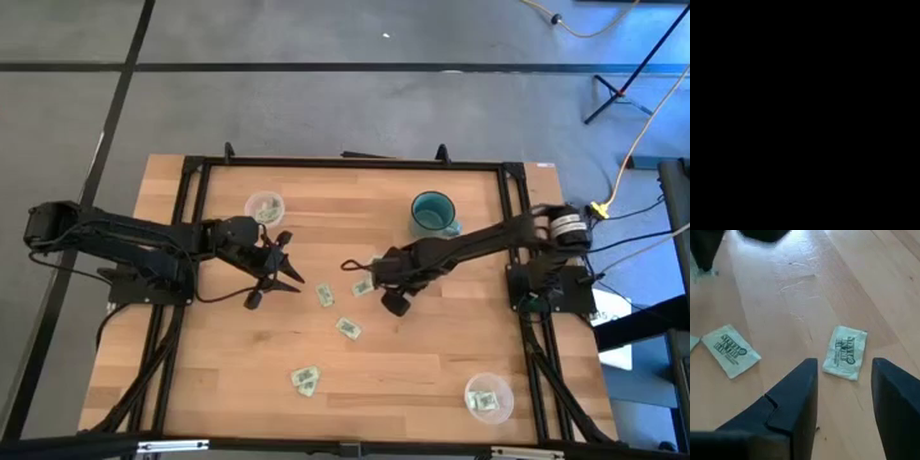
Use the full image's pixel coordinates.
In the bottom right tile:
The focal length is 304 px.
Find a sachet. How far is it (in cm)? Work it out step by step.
Location: (844, 353)
Edges: (828, 347), (863, 357)
Size in the image = sqrt((863 - 828)^2 + (357 - 347)^2) = 36 px
Actual size ≈ 3.5 cm
Distance from the camera = focal length * actual size / size in the image = 304 * 3.5 / 36 = 29.6 cm
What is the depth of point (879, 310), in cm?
33.4
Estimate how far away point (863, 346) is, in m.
0.30
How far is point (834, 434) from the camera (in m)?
0.24
